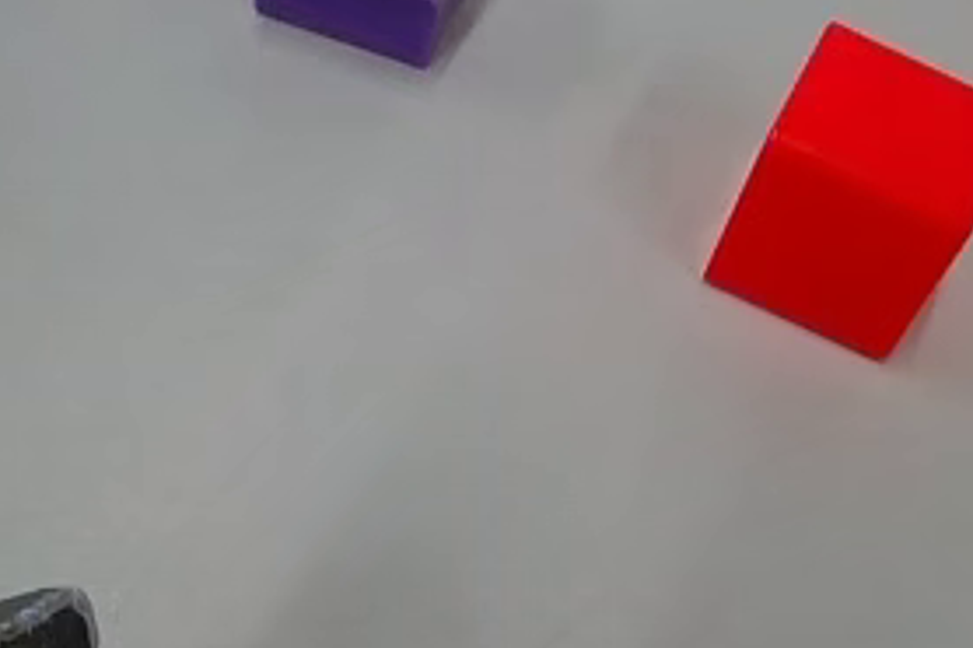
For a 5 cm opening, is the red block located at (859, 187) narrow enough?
Yep
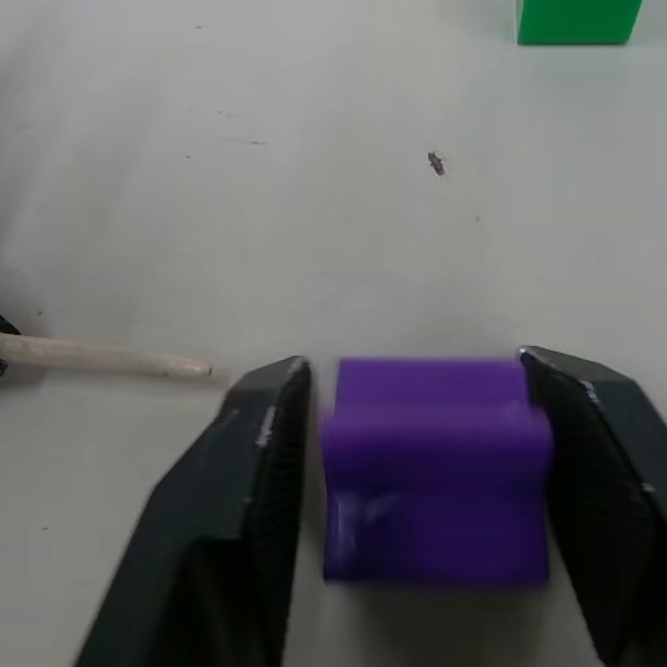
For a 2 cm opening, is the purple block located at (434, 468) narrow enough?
Nope
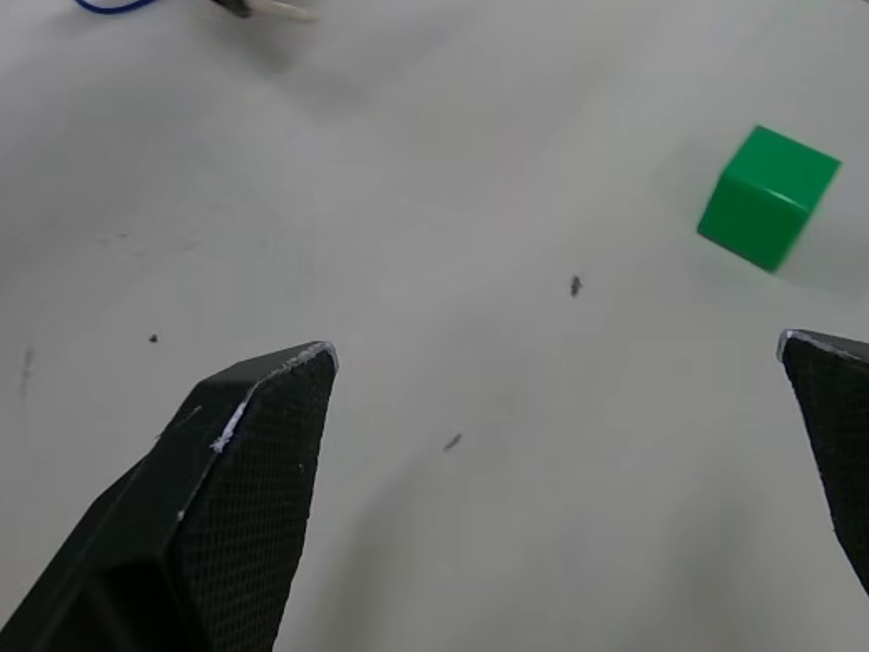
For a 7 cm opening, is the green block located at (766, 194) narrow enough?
Yep
